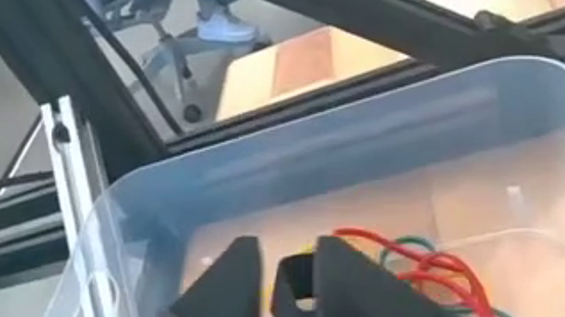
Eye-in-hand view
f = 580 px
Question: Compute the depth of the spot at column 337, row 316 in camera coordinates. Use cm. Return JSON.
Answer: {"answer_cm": 9.5}

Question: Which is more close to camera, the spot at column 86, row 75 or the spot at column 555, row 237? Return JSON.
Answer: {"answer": "spot at column 555, row 237"}

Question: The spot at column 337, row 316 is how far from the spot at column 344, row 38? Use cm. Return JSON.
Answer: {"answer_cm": 36.0}

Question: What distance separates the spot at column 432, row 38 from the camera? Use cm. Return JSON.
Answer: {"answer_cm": 27.0}

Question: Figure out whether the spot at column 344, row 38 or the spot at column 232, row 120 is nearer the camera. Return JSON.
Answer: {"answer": "spot at column 232, row 120"}

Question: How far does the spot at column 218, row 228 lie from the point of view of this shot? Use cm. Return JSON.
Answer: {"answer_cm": 32.4}

